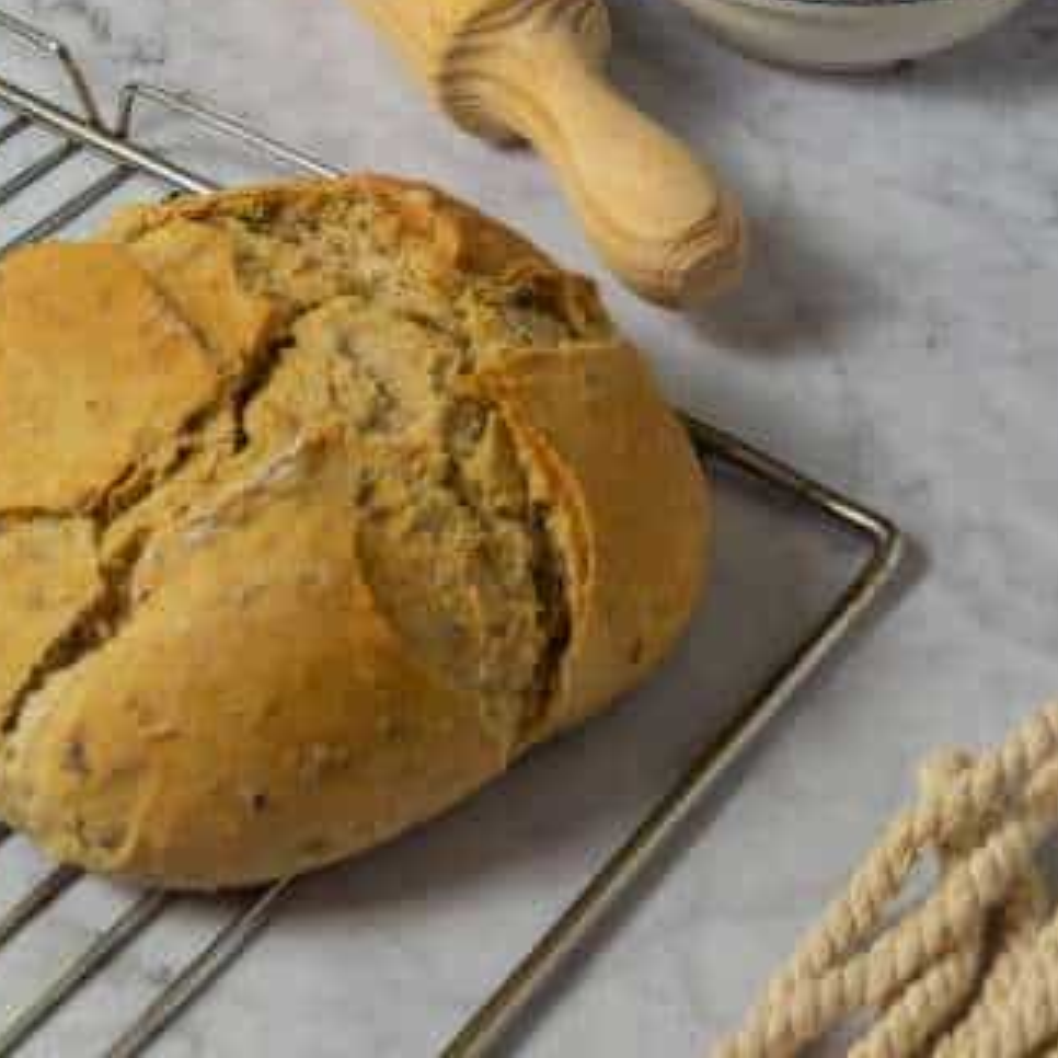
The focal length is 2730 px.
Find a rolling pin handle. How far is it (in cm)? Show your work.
Position in the image: (622, 172)
Opposite edges: (507, 44), (721, 287)
Span in pixels = √((721 - 507)² + (287 - 44)²) = 324 px
Real span ≈ 8.1 cm
Distance from the camera = focal length · real span / span in pixels = 2730 · 8.1 / 324 = 68.2 cm
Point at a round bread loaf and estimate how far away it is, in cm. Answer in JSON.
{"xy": [264, 527], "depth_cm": 56.3}
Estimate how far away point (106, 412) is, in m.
0.57
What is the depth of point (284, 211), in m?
0.62
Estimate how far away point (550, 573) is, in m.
0.59
